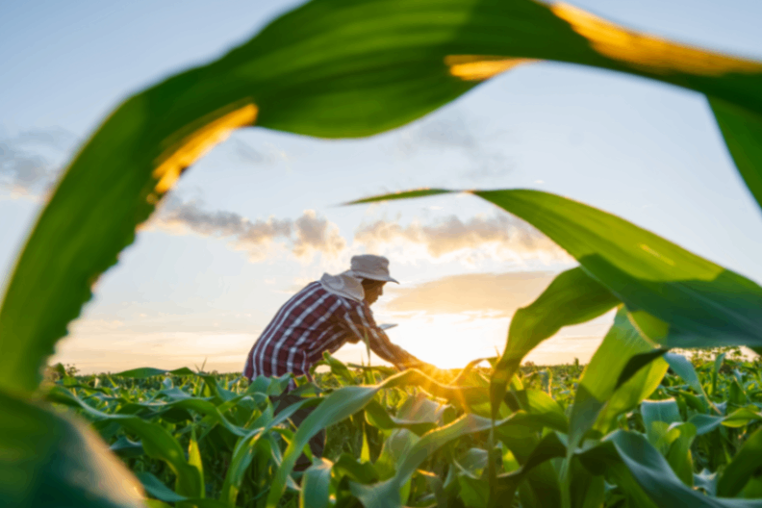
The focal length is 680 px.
Straight-line distance, the farmer located at (324, 330) to the green corn leaf located at (659, 276)? -> Looks like 3.112 m.
What's the difference between how far the farmer located at (324, 330) is and how far the green corn leaf located at (659, 276) is from the camera? -> Close to 2.979 m.
Report the depth value at pixel (446, 37). -> Roughly 0.512 m.
Any idea how far pixel (703, 328) is from pixel (118, 130)? -> ~0.499 m
In this picture, how far from the camera is pixel (703, 328)? -> 0.609 m from the camera.
Give the 3D distance separating pixel (668, 278) and pixel (446, 37). -> I'd say 0.301 m.
